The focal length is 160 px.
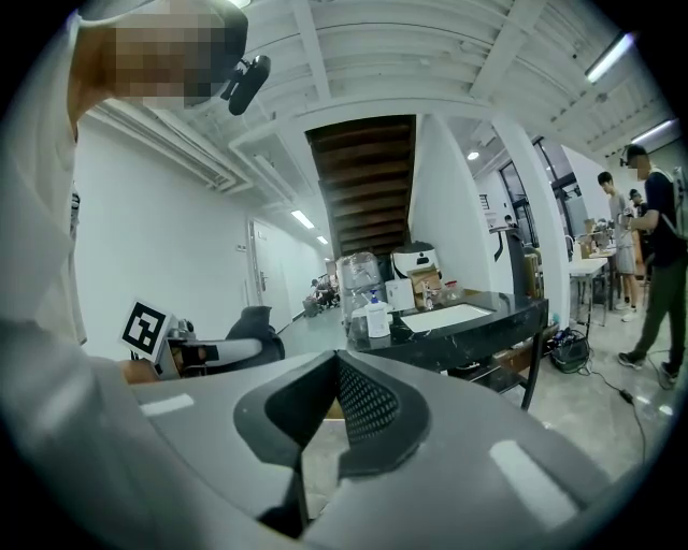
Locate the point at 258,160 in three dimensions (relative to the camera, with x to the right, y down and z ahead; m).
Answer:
(-0.936, -1.260, 1.532)

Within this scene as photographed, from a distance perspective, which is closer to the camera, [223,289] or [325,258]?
[223,289]

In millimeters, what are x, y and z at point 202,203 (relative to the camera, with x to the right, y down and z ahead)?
(-1623, -793, 1492)

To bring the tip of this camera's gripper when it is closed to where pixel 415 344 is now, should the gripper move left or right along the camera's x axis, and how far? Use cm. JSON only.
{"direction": "right", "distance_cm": 27.7}

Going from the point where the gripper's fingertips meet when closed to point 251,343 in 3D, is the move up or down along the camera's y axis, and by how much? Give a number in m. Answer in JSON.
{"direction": "down", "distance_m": 0.044}

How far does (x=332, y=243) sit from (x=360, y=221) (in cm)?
63.0

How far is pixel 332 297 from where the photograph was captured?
4.08 m

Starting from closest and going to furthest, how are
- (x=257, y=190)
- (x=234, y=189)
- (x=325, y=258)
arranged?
(x=234, y=189)
(x=257, y=190)
(x=325, y=258)

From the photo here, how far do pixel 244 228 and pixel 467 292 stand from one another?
9.954ft

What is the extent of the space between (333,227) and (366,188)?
808 millimetres

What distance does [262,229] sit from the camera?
2.75m

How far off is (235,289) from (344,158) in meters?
2.14

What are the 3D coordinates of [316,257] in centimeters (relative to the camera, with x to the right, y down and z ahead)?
(-66.7, -37.7, 444.6)

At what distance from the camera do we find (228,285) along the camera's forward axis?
180.1 cm

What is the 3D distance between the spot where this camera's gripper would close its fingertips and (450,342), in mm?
614

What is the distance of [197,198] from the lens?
4.625 ft

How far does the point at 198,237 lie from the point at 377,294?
2188mm

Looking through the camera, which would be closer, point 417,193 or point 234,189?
point 234,189

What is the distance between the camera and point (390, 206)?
2325 mm

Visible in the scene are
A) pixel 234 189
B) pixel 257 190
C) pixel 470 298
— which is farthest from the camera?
pixel 257 190

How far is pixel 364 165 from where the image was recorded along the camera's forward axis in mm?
1900

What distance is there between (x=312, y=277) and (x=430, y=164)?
360.7 centimetres

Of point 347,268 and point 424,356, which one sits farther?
point 347,268

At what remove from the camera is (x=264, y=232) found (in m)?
2.81

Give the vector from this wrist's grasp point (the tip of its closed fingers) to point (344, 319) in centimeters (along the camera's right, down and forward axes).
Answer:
(5.6, 57.1, 192.3)

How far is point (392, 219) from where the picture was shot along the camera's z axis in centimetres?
252.2

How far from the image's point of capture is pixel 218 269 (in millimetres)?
1687
